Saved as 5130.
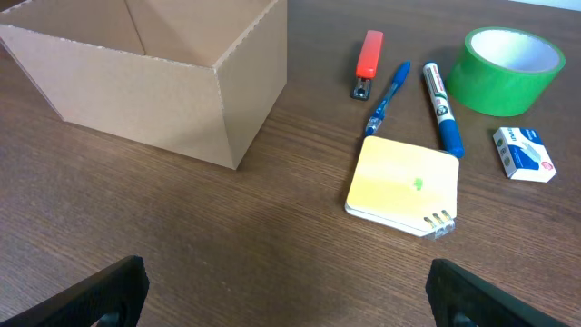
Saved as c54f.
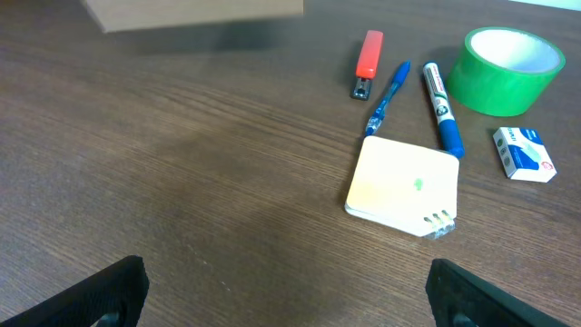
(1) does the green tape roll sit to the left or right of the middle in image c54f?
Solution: right
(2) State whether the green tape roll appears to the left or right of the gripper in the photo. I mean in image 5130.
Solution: right
